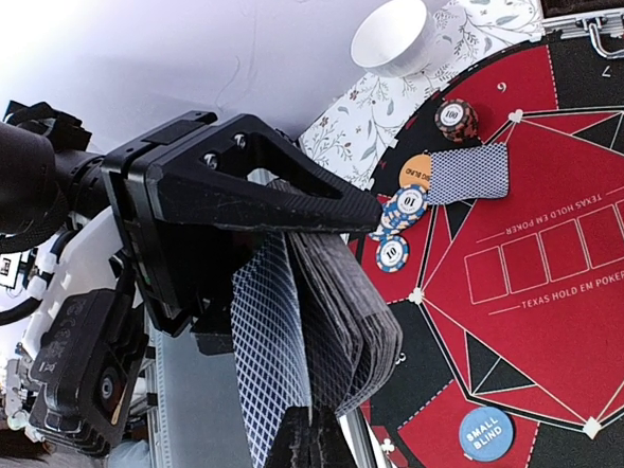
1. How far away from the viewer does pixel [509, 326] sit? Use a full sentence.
Seen from the camera, pixel [509, 326] lies at a depth of 0.266 meters.
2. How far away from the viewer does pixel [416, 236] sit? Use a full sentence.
Seen from the camera, pixel [416, 236] lies at a depth of 0.360 meters.
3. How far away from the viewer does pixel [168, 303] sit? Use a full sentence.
Seen from the camera, pixel [168, 303] lies at a depth of 0.151 meters.
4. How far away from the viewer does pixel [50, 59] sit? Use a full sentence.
Seen from the camera, pixel [50, 59] lies at a depth of 0.410 meters.
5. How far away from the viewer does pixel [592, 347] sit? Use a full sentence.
Seen from the camera, pixel [592, 347] lies at a depth of 0.208 meters.
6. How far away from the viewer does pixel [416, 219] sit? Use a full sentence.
Seen from the camera, pixel [416, 219] lies at a depth of 0.359 meters.
